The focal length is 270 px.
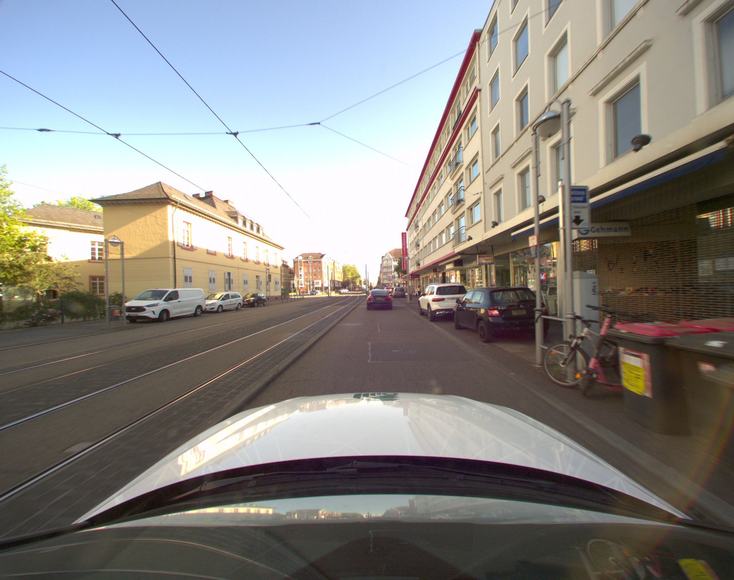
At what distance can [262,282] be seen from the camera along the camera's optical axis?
131 ft

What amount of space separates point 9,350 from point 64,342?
4.05ft

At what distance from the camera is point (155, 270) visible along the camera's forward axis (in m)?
22.0

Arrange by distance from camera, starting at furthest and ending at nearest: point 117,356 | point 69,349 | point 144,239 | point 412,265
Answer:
point 412,265
point 144,239
point 69,349
point 117,356

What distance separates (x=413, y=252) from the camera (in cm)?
4778

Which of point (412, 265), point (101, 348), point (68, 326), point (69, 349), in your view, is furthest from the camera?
point (412, 265)

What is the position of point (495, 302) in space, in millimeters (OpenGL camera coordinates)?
(3146, -346, -7024)

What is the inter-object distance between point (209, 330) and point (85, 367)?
4.93 meters

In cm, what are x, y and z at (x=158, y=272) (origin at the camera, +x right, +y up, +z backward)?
(-1707, 125, -2195)

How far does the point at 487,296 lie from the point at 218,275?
29.0 m

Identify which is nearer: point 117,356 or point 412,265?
point 117,356

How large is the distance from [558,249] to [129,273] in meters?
28.8

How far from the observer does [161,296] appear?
685 inches

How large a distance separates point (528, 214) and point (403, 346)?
5495 millimetres

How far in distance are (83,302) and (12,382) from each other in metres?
15.6

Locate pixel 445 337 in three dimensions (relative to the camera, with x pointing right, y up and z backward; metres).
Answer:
(2.24, -1.47, -8.39)

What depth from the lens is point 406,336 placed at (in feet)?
27.9

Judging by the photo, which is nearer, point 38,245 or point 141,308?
point 141,308

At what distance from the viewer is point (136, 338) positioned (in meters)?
9.85

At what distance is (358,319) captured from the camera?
13.4m

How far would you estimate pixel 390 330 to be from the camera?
978cm

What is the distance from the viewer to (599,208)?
23.0 ft

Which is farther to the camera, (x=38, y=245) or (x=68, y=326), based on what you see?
(x=38, y=245)
